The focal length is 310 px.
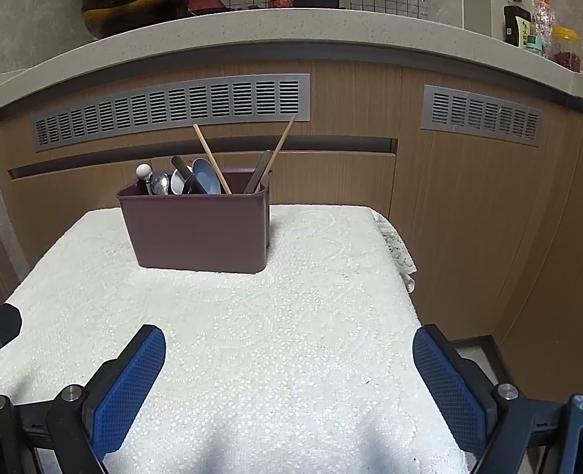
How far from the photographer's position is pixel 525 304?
1.991 feet

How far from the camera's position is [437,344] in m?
0.09

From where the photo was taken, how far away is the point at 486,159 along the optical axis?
49.1cm

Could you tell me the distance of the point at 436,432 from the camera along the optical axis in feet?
0.62

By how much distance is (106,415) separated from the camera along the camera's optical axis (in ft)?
0.20

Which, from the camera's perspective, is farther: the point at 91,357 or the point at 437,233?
the point at 437,233

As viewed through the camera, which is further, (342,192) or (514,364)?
(514,364)

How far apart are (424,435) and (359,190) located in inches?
16.54

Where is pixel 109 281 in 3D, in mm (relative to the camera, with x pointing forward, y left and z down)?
(350, 239, 58)

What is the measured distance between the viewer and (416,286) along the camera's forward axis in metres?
0.65

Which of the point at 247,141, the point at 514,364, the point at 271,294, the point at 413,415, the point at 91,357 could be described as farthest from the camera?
the point at 514,364

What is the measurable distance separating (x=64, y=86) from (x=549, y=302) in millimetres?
1145

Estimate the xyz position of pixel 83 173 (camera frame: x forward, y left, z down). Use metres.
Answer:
(0.519, 0.429, -0.131)

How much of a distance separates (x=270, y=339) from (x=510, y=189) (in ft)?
1.87

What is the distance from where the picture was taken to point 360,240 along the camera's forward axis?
0.43m

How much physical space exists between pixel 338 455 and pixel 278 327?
0.14m

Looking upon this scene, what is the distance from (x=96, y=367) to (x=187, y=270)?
6.77 inches

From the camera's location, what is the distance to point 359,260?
15.54 inches

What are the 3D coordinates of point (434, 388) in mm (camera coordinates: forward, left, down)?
(87, -49, 51)

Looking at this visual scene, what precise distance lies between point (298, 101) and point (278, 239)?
8.80 inches

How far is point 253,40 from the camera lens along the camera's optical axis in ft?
1.28

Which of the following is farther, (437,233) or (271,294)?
(437,233)

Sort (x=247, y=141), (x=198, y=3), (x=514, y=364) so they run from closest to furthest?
(x=247, y=141) → (x=514, y=364) → (x=198, y=3)
